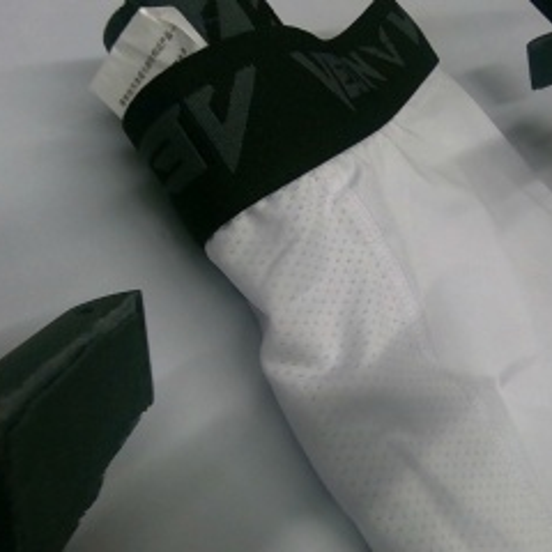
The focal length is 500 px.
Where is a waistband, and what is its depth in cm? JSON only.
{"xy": [274, 104], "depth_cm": 11.9}
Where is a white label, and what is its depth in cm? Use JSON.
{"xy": [141, 51], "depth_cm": 11.6}
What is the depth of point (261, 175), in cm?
11.5
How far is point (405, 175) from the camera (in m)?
0.170
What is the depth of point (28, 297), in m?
0.107
